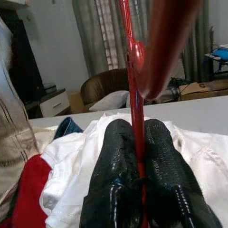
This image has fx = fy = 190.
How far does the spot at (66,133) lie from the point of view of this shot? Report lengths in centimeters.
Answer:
42 cm.
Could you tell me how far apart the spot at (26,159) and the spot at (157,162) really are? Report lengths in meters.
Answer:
approx 0.34 m
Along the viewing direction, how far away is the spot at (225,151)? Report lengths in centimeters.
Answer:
The camera is 31 cm from the spot at (225,151).
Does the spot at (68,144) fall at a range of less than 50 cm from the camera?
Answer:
yep
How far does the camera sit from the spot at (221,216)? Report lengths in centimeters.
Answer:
Roughly 19 cm from the viewpoint.
